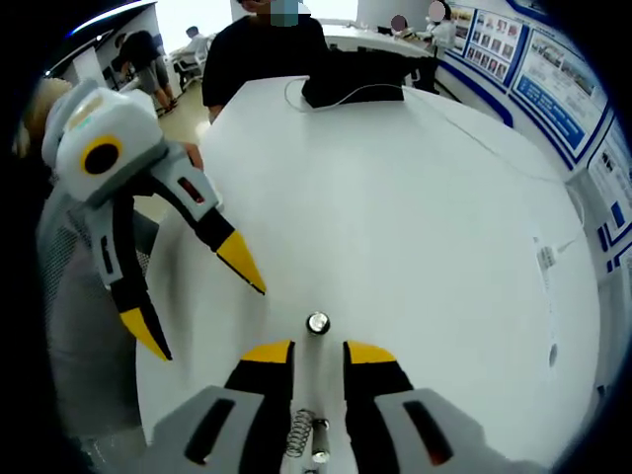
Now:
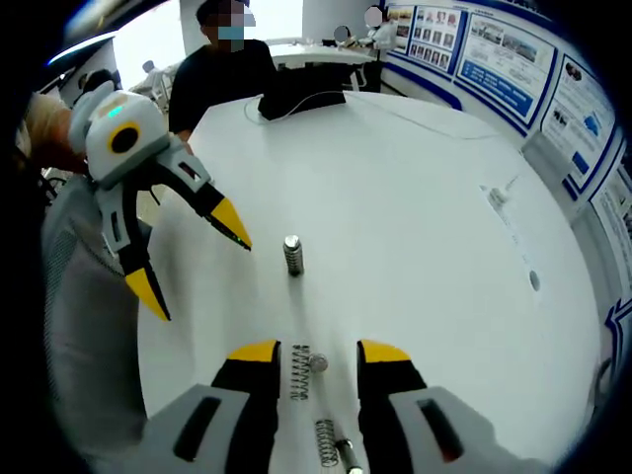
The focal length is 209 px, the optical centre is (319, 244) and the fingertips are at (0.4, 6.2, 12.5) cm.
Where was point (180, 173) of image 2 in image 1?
[179, 192]
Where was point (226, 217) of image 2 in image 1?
[236, 259]
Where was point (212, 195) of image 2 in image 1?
[220, 225]
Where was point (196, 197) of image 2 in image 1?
[198, 225]
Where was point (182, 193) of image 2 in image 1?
[183, 214]
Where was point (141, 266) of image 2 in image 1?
[136, 305]
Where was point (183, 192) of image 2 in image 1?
[184, 214]
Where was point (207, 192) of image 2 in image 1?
[213, 219]
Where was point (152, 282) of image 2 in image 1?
[149, 322]
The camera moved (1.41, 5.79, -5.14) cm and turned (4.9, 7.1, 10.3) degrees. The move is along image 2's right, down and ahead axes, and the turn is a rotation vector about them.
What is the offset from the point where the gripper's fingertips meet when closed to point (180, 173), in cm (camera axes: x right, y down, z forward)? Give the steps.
Match in image 1: (179, 192)
Lens distortion: too large to triangulate
Depth: about 15.7 cm
Right of the camera: about -13.2 cm
Down from the camera: about -6.7 cm
From the fingertips = (right, down, depth) - fingertips = (-13.2, -6.7, 15.7) - (0.4, 6.2, 12.5) = (-13.6, -12.9, 3.2) cm
Between the fingers? no
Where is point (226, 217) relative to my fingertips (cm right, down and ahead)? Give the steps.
Match in image 1: (236, 259)
Lens distortion: small
With the camera's turn undone = (236, 259) rotated by (-4.9, -7.1, -10.3) degrees = (209, 297)
Disparity in y = 297 - 217 = 80 px
Pixels from centre = 297 - 244 = 53 px
Depth = (focal length * move down - pixels from centre * move ahead) / disparity = (209 * 5.79 - 53 * (-5.14)) / 80 = (1210.11 - (-272.42)) / 80 = 1482.53 / 80 = 18.5 cm
Right of the camera: about -8.9 cm
Down from the camera: about -2.5 cm
From the fingertips = (right, down, depth) - fingertips = (-8.9, -2.5, 18.5) - (0.4, 6.2, 12.5) = (-9.3, -8.7, 6.0) cm
Between the fingers? no
